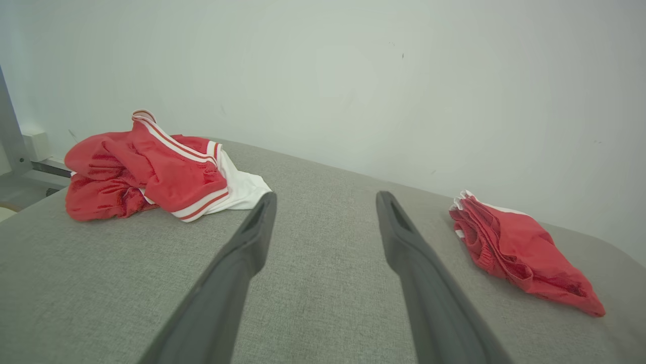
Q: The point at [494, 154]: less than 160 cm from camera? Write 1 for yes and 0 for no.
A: 1
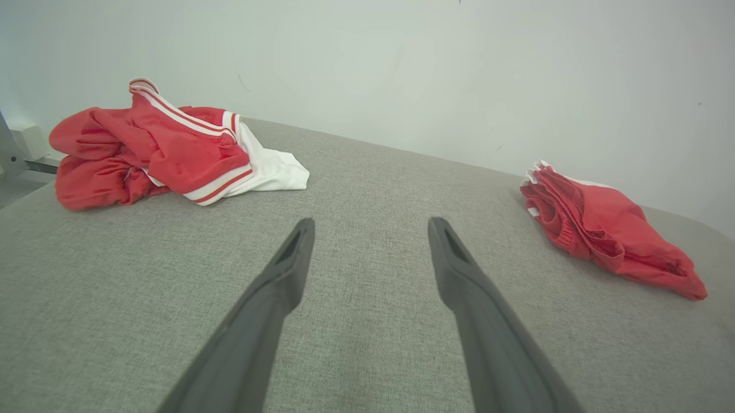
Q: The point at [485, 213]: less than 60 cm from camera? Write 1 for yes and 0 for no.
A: 1
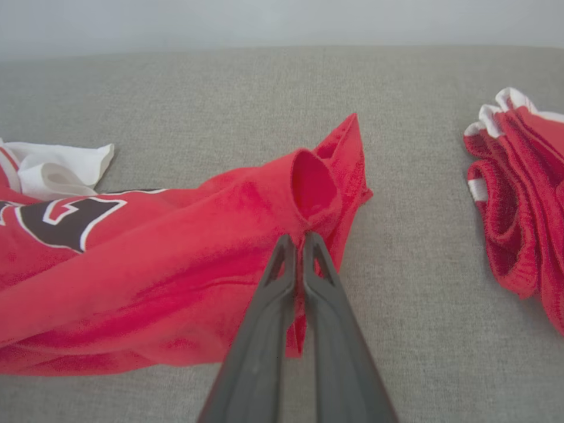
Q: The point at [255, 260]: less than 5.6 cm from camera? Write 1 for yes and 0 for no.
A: 0
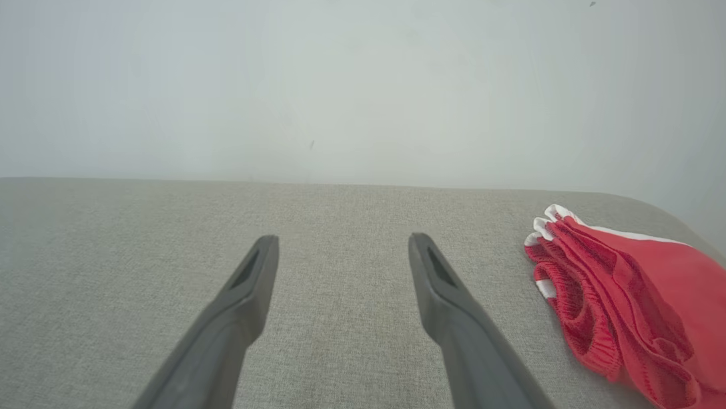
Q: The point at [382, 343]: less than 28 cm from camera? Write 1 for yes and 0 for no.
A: 1
